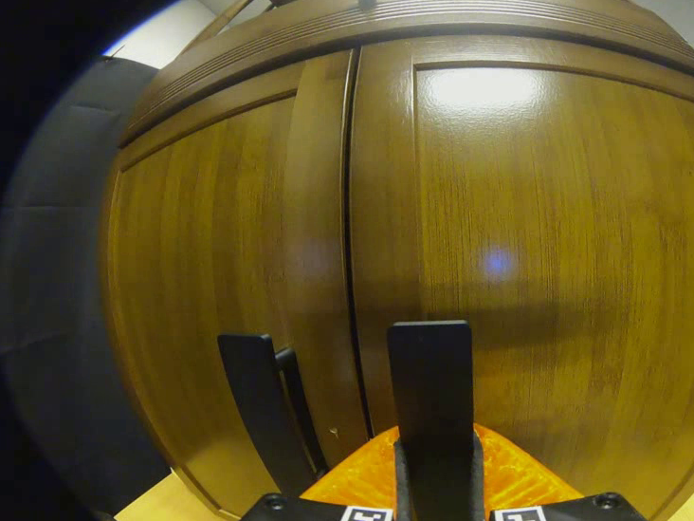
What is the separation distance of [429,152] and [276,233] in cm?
9.3

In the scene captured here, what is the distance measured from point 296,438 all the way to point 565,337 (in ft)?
0.478

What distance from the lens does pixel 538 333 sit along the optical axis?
11.7 centimetres

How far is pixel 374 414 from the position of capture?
0.138 meters

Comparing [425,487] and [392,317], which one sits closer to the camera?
[425,487]

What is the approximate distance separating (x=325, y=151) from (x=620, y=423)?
0.790ft

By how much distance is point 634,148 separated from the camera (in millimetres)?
98

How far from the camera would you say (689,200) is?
84 mm

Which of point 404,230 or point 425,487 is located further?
point 404,230

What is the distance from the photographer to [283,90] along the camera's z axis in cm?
17.3

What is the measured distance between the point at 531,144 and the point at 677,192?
95 millimetres

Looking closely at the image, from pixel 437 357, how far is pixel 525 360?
0.196 feet

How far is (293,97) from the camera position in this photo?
169 millimetres

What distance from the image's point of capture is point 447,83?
13.3 centimetres

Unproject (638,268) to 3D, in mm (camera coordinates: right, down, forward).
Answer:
(141, -1, 99)

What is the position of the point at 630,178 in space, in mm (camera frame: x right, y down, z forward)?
(137, -56, 100)

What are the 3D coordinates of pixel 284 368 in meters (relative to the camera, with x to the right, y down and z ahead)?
(-0.034, 0.060, 0.144)

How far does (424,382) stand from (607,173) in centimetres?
14.4

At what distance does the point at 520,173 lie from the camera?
121 mm

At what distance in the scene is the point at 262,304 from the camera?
171mm
